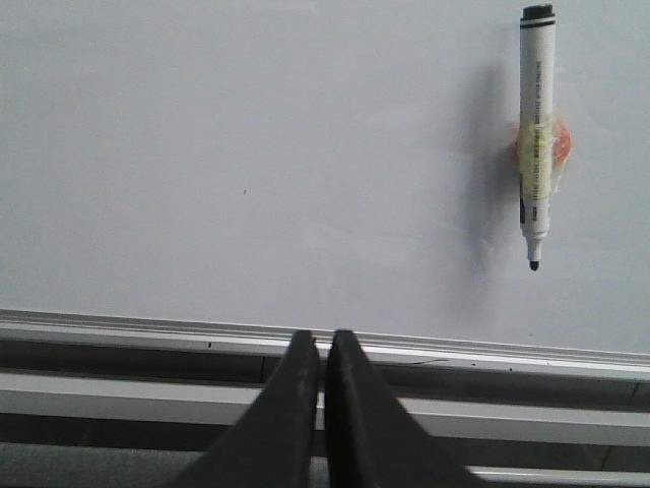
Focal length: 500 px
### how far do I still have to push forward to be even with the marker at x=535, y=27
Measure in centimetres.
14.8cm

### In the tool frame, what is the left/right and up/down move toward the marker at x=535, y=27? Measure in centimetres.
right by 9.8cm; up by 7.5cm

